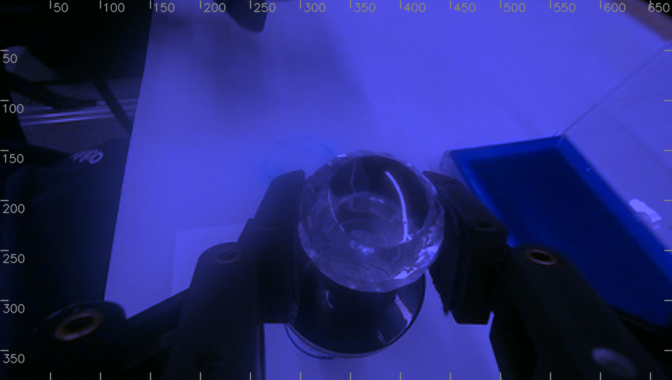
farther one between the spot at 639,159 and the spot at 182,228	the spot at 639,159
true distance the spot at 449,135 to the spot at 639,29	0.296 meters
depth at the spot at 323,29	0.315 meters
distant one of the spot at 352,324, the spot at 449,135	the spot at 449,135
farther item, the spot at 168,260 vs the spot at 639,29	the spot at 639,29
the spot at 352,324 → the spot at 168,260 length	0.123 meters
